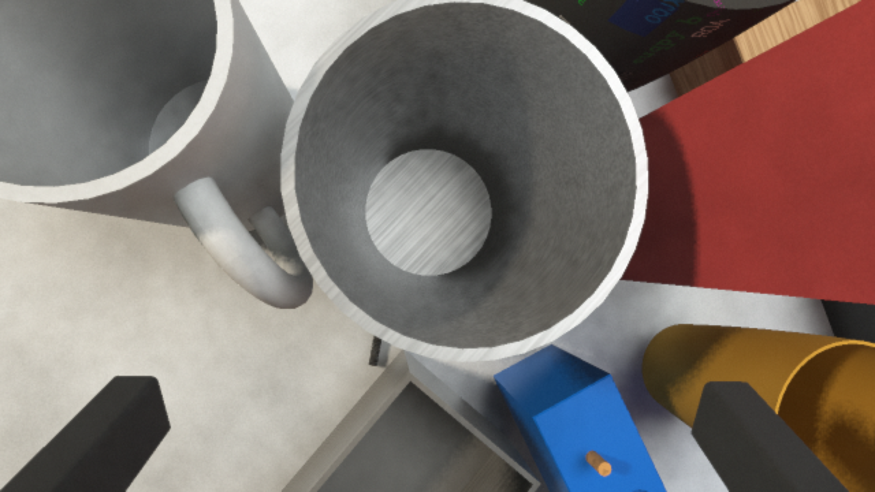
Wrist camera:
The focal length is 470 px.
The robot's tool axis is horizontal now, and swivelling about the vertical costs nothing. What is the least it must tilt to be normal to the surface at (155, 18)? About 0°
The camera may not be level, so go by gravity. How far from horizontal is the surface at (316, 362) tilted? About 0°
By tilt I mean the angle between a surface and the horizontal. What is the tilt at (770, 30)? About 0°
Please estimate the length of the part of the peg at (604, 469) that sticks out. About 9 millimeters
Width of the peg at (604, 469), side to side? About 4 millimeters
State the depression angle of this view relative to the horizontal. About 83°
